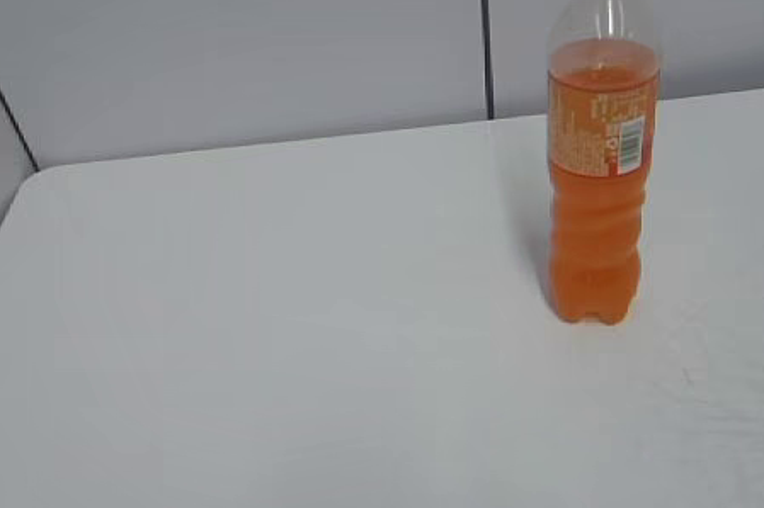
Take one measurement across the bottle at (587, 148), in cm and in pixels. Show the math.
Actual size ~ 5.7 cm
Edges: (548, 148), (650, 148)
Apparent size = 650 - 548 = 102 px
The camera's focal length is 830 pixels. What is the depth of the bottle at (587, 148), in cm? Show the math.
Distance = focal length * actual size / apparent size = 830 * 5.7 / 102 = 46.4 cm
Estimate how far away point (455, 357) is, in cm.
51.4
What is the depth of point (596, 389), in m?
0.49
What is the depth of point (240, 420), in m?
0.49
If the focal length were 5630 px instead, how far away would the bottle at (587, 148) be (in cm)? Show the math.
Distance = focal length * actual size / apparent size = 5630 * 5.7 / 102 = 314.6 cm
